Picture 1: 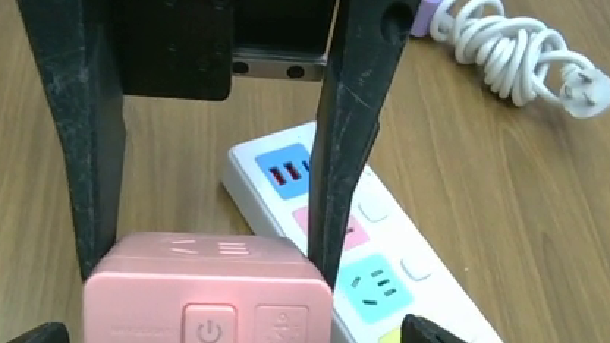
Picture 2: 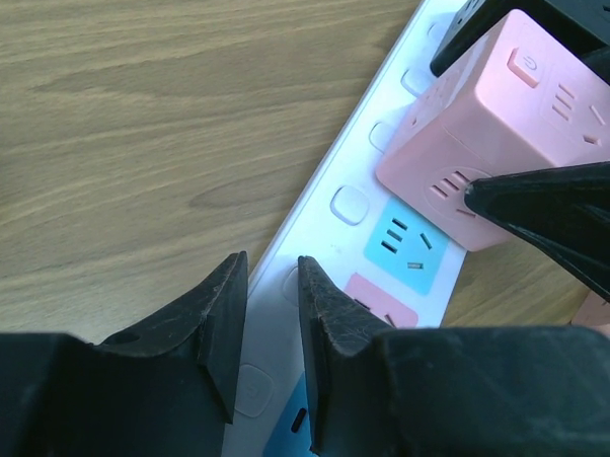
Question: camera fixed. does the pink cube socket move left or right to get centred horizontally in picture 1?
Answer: Right.

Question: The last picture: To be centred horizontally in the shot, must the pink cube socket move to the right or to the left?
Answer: Left.

